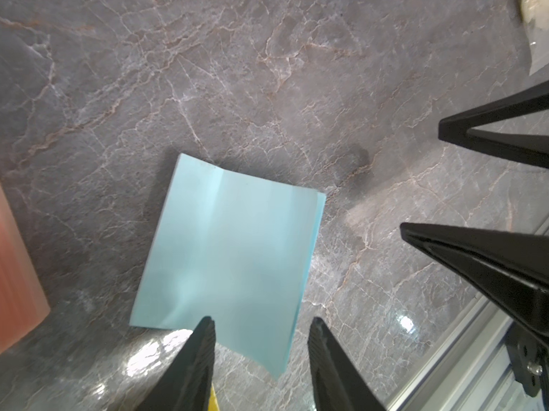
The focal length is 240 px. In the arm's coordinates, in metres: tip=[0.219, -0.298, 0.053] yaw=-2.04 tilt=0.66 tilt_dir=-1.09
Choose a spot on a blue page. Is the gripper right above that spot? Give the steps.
Blue page: pixel (270, 220)
Going straight down, the gripper lands at: (227, 295)
Error right in the picture ≈ 0.013 m
Error up in the picture ≈ 0.040 m
Picture right, in the arm's axes = (cos(yaw), sin(yaw)) = (cos(-2.04), sin(-2.04)) = (-0.452, -0.892)
Picture up, in the arm's axes = (-sin(yaw), cos(yaw)) = (0.892, -0.452)
Move = error right × picture right + error up × picture up = 0.013 × (-0.452, -0.892) + 0.040 × (0.892, -0.452) = (0.030, -0.030) m
New position = tip + move = (0.219, -0.298) + (0.030, -0.030) = (0.249, -0.328) m
Length of the move = √(0.030² + (-0.030)²) = 0.042 m
Lined up (within 0.02 m)? 0.042 ≥ 0.02, so no
